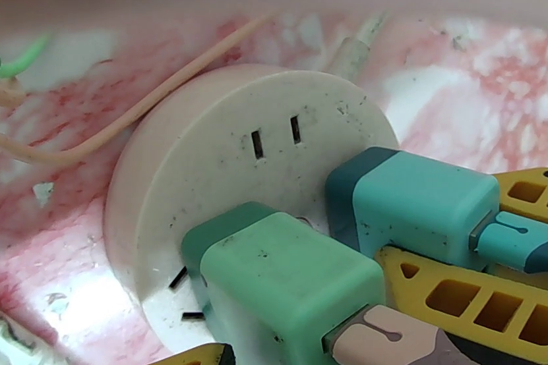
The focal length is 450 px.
1. Of the green plug at (283, 302) and the round beige socket at (244, 171), is the round beige socket at (244, 171) the one that isn't nearer the camera?
yes
2. If a second camera were placed far out along the first camera's view direction, facing back at it, which object would it see as closer, the green plug at (283, 302) or the round beige socket at (244, 171)?
the round beige socket
